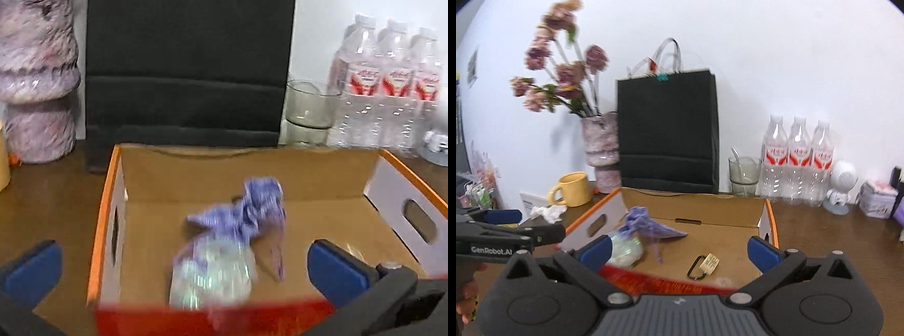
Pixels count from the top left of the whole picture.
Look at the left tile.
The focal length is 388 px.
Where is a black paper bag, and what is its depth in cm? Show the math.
Position in the image: (190, 34)
Opposite edges: (85, 42), (290, 53)
Span in the image = sqrt((290 - 85)^2 + (53 - 42)^2) = 205 px
Physical span: about 25.5 cm
Depth = focal length * physical span / span in the image = 388 * 25.5 / 205 = 48.3 cm
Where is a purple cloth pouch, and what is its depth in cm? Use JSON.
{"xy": [239, 215], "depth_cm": 29.2}
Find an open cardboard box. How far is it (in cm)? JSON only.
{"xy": [415, 213], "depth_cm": 37.3}
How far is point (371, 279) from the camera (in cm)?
9.6
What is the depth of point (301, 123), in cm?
57.5
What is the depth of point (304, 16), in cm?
56.0
